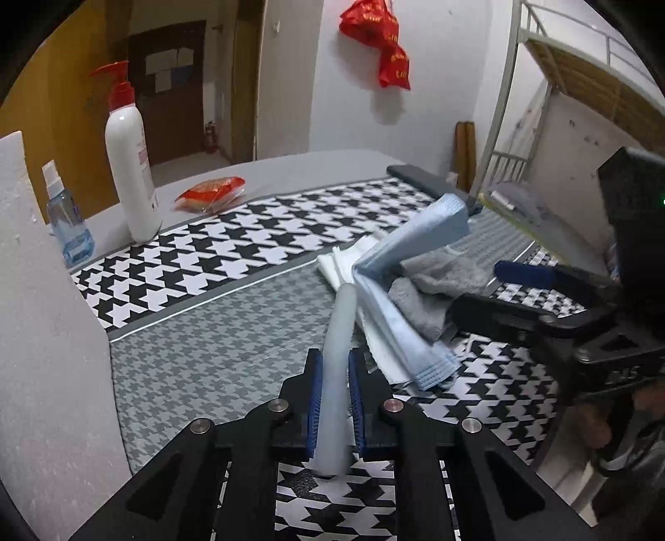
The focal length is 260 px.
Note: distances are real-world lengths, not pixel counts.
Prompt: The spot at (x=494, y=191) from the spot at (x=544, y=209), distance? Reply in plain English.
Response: The spot at (x=494, y=191) and the spot at (x=544, y=209) sit about 55.0 cm from each other.

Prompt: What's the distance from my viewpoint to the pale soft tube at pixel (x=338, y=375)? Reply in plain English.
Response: The pale soft tube at pixel (x=338, y=375) lies at roughly 12.4 cm from the camera.

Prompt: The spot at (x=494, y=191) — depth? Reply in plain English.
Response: The spot at (x=494, y=191) sits 118.5 cm from the camera.

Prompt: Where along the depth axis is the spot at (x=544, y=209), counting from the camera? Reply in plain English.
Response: From the viewpoint of this photo, the spot at (x=544, y=209) is 127.1 cm away.

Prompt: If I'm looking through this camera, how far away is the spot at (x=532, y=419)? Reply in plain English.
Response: The spot at (x=532, y=419) lies at roughly 12.4 cm from the camera.

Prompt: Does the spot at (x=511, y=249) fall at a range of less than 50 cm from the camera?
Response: yes

